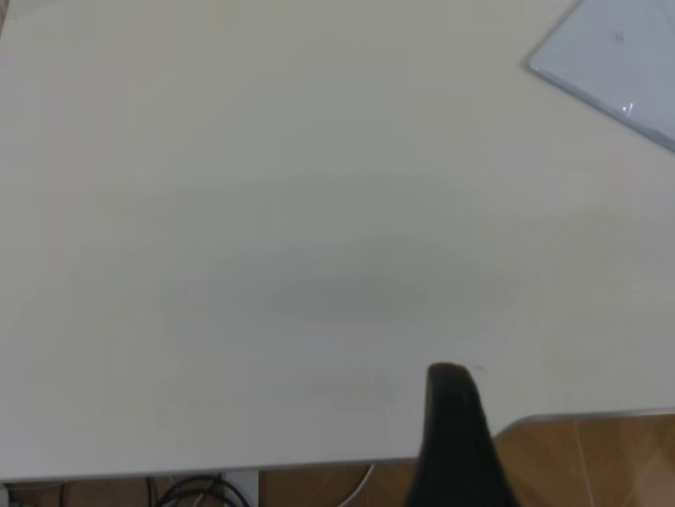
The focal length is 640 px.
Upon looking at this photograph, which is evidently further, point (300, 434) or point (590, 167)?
point (590, 167)

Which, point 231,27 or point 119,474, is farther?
point 231,27

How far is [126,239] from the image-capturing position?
520 mm

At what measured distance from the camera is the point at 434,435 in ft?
0.332

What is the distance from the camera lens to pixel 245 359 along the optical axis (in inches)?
18.76

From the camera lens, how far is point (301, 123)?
57.0 centimetres

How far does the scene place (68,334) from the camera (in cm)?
48.5

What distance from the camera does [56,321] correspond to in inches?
19.26

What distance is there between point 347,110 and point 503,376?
0.876 ft

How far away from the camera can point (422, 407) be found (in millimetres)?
107

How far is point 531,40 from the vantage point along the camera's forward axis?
611 millimetres

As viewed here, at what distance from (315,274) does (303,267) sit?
0.011 metres

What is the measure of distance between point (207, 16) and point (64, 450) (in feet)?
1.337

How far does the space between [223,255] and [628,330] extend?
316mm

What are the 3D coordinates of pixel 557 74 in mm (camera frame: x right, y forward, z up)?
(193, 592, 170)

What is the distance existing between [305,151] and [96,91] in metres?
0.199

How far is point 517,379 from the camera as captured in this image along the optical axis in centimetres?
47.3

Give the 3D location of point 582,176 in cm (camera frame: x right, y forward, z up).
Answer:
(20.0, 54.7, 7.1)

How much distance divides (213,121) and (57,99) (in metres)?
0.142

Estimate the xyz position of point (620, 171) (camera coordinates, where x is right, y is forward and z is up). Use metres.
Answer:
(0.232, 0.549, 0.076)

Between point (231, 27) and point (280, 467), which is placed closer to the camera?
point (280, 467)
